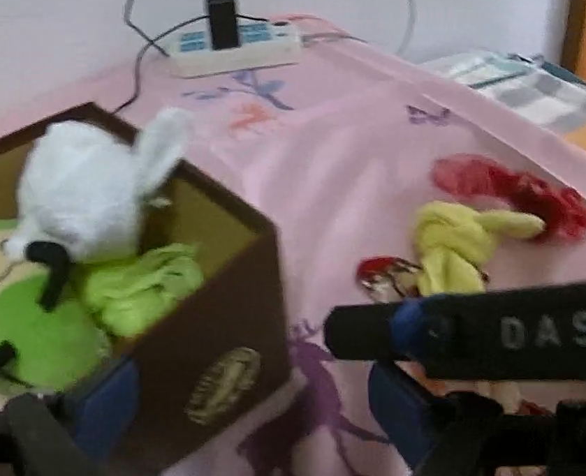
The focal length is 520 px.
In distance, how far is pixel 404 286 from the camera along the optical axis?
30.6 cm

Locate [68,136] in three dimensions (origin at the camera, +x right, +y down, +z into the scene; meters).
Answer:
(-0.119, -0.055, 0.255)

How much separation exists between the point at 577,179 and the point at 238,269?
36.0 centimetres

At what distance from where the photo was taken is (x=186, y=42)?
0.612m

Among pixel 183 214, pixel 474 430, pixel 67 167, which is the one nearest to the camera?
pixel 474 430

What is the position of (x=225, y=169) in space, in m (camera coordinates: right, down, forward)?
(-0.056, -0.058, 0.436)

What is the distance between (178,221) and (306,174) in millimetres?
174

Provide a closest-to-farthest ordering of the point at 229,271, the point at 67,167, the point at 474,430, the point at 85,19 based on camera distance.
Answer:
the point at 474,430 → the point at 229,271 → the point at 67,167 → the point at 85,19

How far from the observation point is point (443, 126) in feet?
1.601

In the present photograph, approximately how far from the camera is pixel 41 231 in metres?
0.248

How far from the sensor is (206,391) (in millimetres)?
215

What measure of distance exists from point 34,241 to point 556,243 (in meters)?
0.349

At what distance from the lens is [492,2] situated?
101.6cm

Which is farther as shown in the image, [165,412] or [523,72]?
[523,72]

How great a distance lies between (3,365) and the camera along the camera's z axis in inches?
8.76

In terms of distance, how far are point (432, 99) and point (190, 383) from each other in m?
0.431

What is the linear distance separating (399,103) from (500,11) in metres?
0.744

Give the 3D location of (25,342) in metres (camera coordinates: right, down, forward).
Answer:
(-0.135, 0.053, 0.235)

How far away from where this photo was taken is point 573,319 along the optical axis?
82 mm

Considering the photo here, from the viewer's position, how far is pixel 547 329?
87mm

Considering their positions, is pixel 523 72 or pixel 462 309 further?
pixel 523 72

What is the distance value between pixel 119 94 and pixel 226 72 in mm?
132
